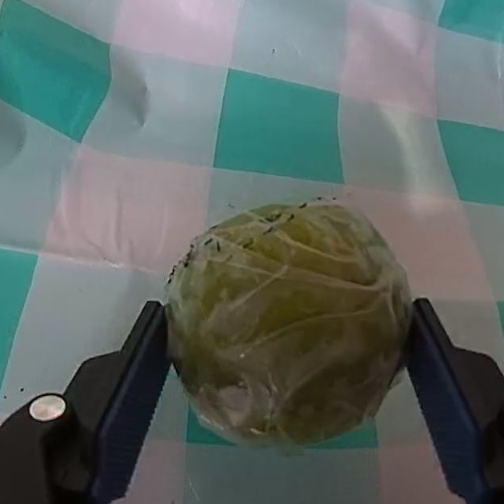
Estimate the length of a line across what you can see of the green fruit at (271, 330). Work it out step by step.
Physical span: about 5.3 cm
Edge pixels: (173, 363), (407, 285)
Span in the image = sqrt((407 - 173)^2 + (363 - 285)^2) = 247 px
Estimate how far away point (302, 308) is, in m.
0.09
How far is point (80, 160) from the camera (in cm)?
18.4
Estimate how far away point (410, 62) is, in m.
0.26
